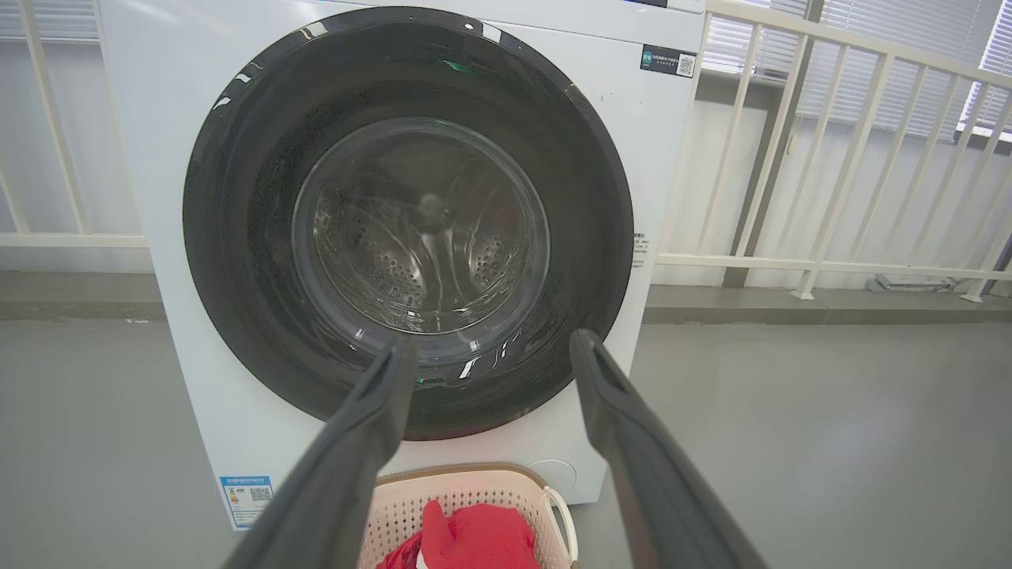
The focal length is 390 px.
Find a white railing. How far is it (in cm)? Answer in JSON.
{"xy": [775, 261], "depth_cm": 164.7}
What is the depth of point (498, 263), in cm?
50.4
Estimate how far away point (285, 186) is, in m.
0.397
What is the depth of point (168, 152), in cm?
37.1
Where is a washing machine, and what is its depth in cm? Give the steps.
Pixel: (402, 159)
Opposite edges: (154, 264), (651, 264)
Size in pixels = 651 - 154 = 497 px
Real size: about 58.4 cm
Depth = focal length * real size / size in pixels = 390 * 58.4 / 497 = 45.8 cm
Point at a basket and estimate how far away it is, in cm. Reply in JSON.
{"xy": [504, 484], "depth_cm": 58.8}
